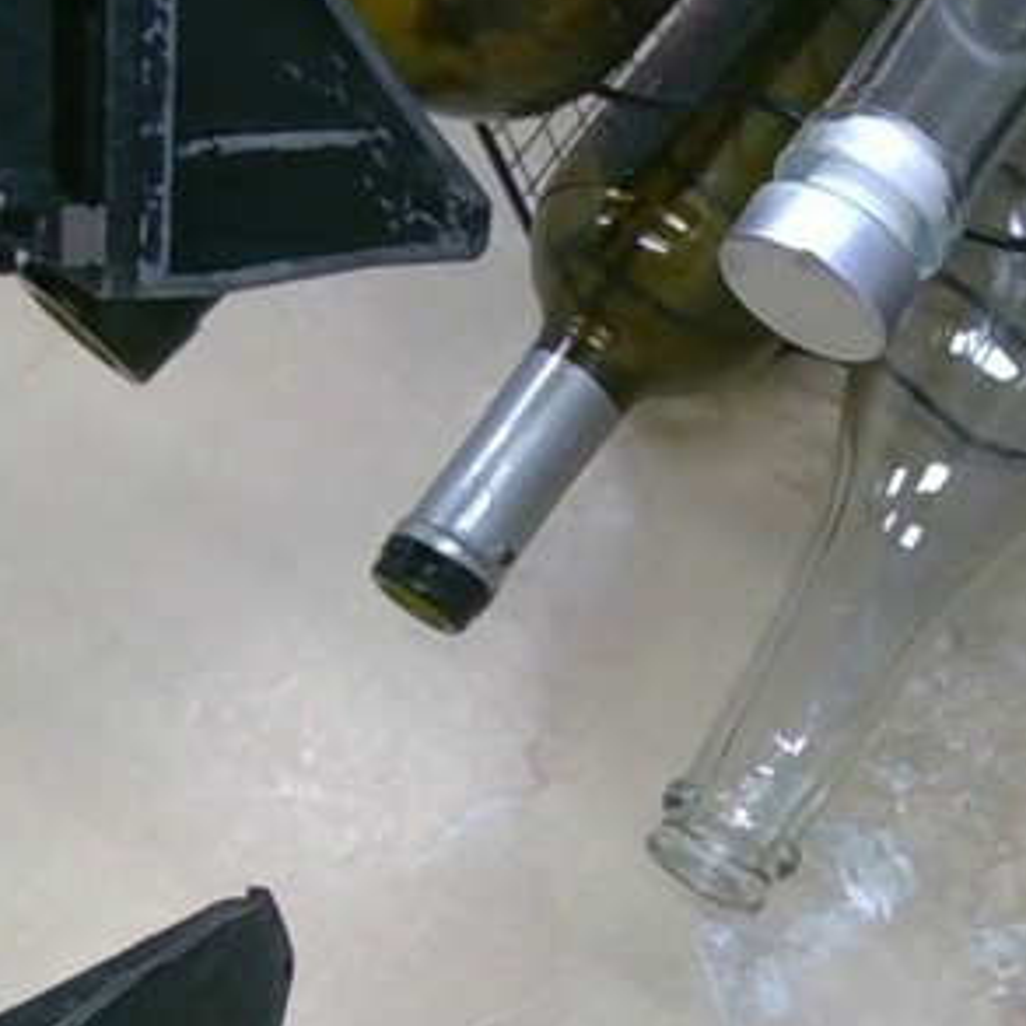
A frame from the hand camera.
**Question:** If the robot clears objects from right to left in the image, which does it pick first, the wine bottle seen at <649, 337> or the silver cap seen at <845, 225>?
**Answer:** the silver cap

**Question:** Measured horizontally, which is nearer the right border of the photo: the wine bottle seen at <649, 337> or the silver cap seen at <845, 225>?
**Answer:** the silver cap

**Question:** If a lamp at the camera lit two equally pale objects, which would get more light, the silver cap seen at <845, 225> or the wine bottle seen at <649, 337>?
**Answer:** the silver cap

**Question:** With only the camera's flash as light, would the wine bottle seen at <649, 337> receive less flash light than the silver cap seen at <845, 225>?
**Answer:** yes

